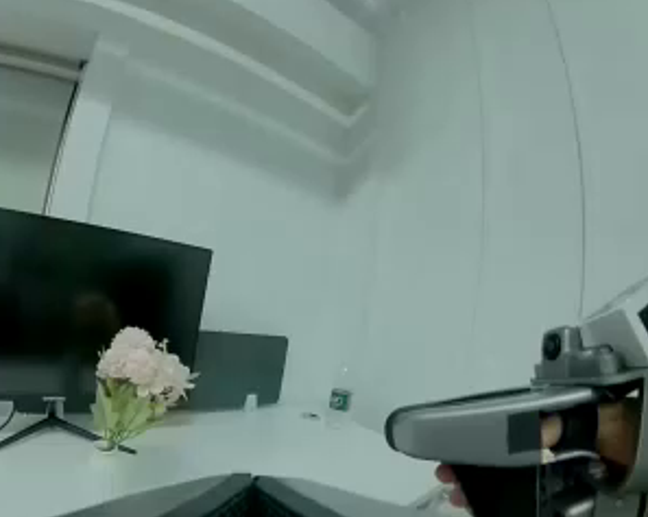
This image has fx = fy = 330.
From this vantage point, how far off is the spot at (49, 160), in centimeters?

about 75.6 centimeters

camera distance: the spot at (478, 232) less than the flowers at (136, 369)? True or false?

false

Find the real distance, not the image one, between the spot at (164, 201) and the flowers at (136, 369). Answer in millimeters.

about 632 millimeters

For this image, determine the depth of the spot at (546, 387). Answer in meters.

about 0.165 meters

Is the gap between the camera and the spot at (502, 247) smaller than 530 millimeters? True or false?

false

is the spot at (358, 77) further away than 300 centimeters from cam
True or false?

false

